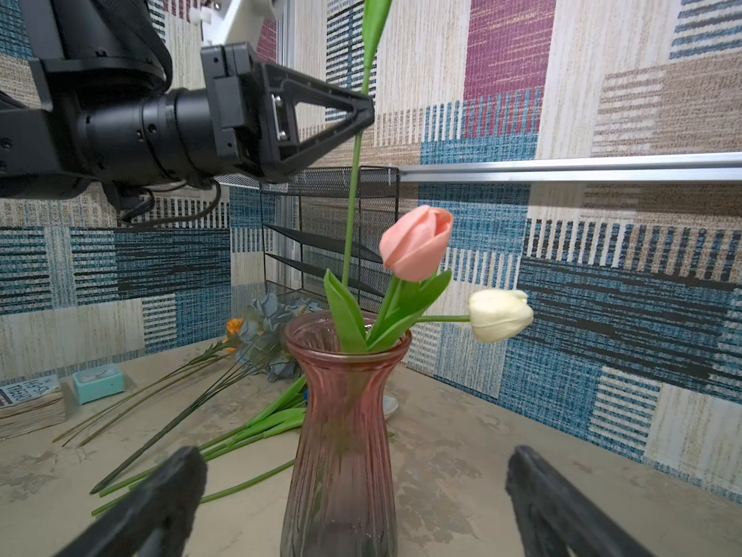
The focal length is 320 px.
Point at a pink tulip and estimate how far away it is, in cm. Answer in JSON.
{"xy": [418, 243], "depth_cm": 16.8}
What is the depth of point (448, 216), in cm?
16.9
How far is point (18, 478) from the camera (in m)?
0.370
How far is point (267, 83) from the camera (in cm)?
21.6
